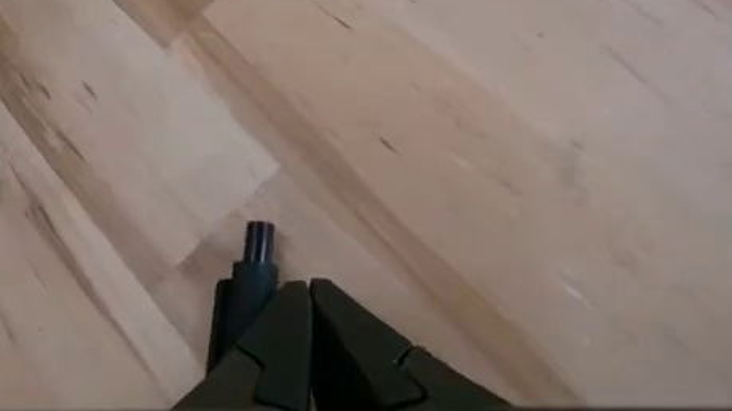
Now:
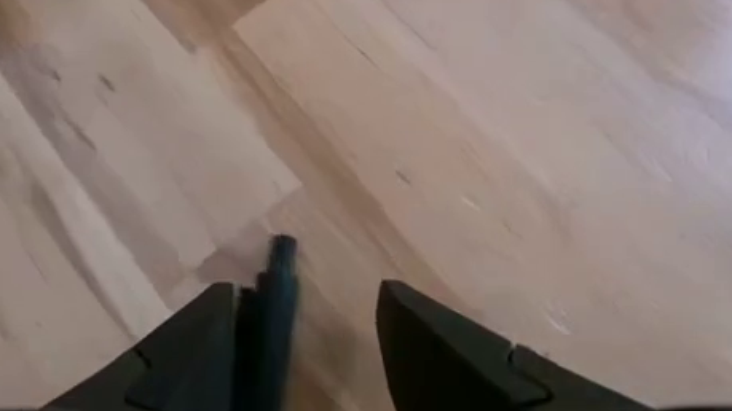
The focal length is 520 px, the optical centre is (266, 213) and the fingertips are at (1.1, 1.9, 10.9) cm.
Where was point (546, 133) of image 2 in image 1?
[544, 72]
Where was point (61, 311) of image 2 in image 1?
[61, 316]
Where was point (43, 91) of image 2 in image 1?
[34, 107]
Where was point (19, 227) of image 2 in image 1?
[21, 239]
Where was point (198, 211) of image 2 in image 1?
[180, 206]
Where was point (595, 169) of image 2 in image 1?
[605, 105]
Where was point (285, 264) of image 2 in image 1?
[260, 252]
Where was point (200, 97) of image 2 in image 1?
[175, 92]
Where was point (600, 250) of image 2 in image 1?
[615, 199]
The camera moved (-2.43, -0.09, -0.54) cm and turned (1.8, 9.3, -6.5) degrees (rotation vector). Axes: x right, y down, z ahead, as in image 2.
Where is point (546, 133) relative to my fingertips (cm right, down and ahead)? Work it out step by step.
Same point in image 1: (544, 72)
Lens distortion: small
Without the rotation = (544, 72) rotated by (-1.8, -9.3, 6.5) degrees = (454, 124)
Parallax in x = 454 - 546 = -92 px
Pixels from centre = 454 - 266 = 188 px
Depth = (focal length * move right - pixels from centre * move ahead) / parallax = (520 * (-2.43) - 188 * (-0.54)) / (-92) = (-1263.6 - (-101.52)) / (-92) = -1162.08 / (-92) = 12.6 cm
Right of the camera = (x - centre x) * depth / focal length = (546 - 266) * 12.6 / 520 = 6.8 cm
Down from the camera = (y - centre y) * depth / focal length = (133 - 213) * 12.6 / 520 = -1.9 cm
Offset = (right, down, depth) - fingertips = (6.8, -1.9, 12.6) - (1.1, 1.9, 10.9) = (5.7, -3.8, 1.7) cm
Between the fingers? no
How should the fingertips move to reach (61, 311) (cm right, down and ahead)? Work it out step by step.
Same point in image 1: (61, 316)
Lens distortion: small
Without the rotation = (61, 316) rotated by (-1.8, -9.3, 6.5) degrees = (-59, 311)
Parallax in x = -59 - 61 = -120 px
Pixels from centre = -59 - 266 = -325 px
Depth = (focal length * move right - pixels from centre * move ahead) / parallax = (520 * (-2.43) - (-325) * (-0.54)) / (-120) = (-1263.6 - 175.5) / (-120) = -1439.1 / (-120) = 12.0 cm
Right of the camera = (x - centre x) * depth / focal length = (61 - 266) * 12.0 / 520 = -4.7 cm
Down from the camera = (y - centre y) * depth / focal length = (311 - 213) * 12.0 / 520 = 2.3 cm
Offset = (right, down, depth) - fingertips = (-4.7, 2.3, 12.0) - (1.1, 1.9, 10.9) = (-5.8, 0.4, 1.1) cm
Between the fingers? no
